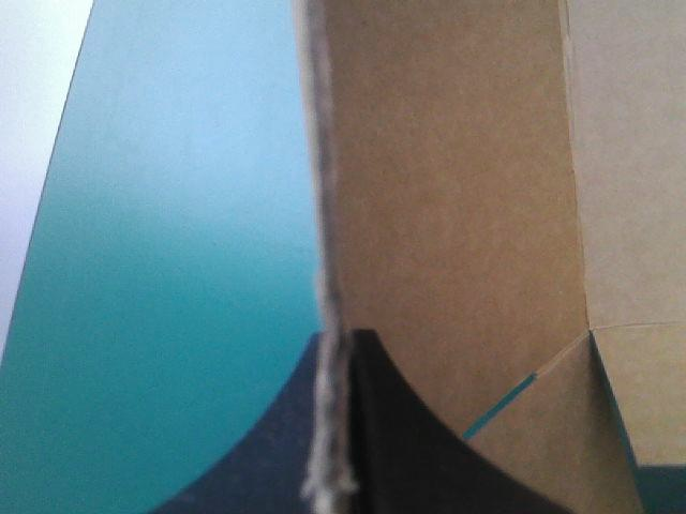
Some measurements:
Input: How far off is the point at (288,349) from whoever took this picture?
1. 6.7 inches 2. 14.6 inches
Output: 2
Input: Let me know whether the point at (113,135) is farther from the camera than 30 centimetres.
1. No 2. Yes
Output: 2
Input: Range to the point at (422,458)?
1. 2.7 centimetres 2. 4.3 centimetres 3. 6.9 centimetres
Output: 3
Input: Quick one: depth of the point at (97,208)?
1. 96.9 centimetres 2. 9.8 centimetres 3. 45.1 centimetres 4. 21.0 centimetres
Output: 3
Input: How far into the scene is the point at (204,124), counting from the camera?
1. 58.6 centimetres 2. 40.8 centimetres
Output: 2
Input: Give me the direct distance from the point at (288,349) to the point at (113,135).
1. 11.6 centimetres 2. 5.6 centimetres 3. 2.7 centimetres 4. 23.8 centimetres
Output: 4
